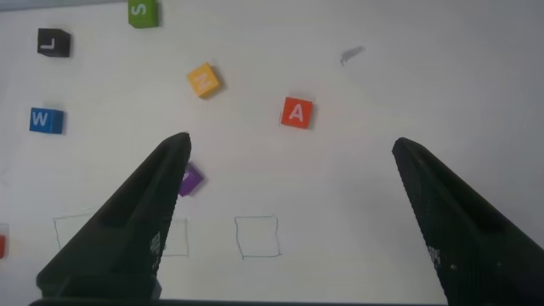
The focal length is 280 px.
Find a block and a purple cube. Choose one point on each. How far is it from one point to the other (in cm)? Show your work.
Block: pixel (53, 38), depth ≈ 32.6 cm
Purple cube: pixel (193, 178), depth ≈ 31.5 cm
Difference in the image plane ≈ 23.8 cm
Depth difference = 32.6 - 31.5 = 1.1 cm
Straight-line distance = √(difference in the image plane² + depth difference²) = √(23.8² + 1.1²) = 23.8 cm
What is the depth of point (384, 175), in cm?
30.9
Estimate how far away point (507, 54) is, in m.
0.295
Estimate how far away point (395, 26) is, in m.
0.305
